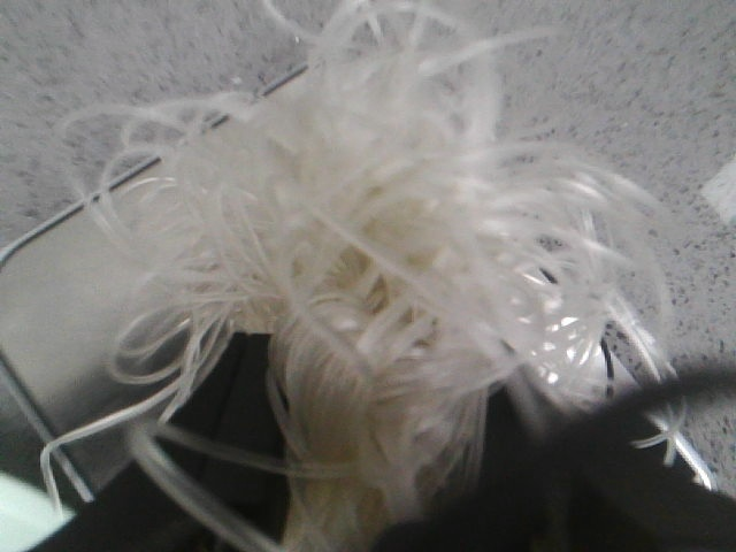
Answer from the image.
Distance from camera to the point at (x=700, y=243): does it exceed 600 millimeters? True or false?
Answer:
false
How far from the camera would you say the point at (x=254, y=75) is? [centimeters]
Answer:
22.2 centimeters
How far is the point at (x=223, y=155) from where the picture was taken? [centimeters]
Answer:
18.1 centimeters
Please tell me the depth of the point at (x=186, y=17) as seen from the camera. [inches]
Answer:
8.9 inches
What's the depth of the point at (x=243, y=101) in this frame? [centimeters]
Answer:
21.0 centimeters
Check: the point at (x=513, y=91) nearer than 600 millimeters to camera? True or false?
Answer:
true
